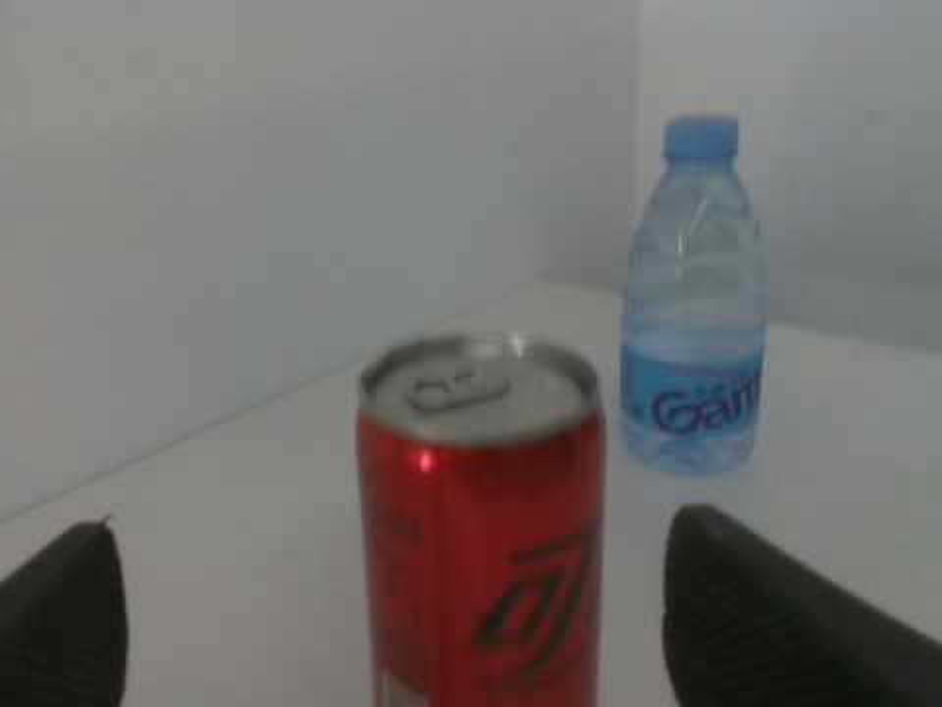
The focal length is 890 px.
<question>How far do the fingertips need to slide left or right to match up with the red soda can at (481,525)? Tell me briefly.</question>
<answer>Close to 2.4 centimeters to the right.</answer>
<question>What advance is still needed to bring the fingertips level with the red soda can at (481,525)? Tell me briefly.</question>
<answer>The red soda can at (481,525): 8.4 centimeters.</answer>
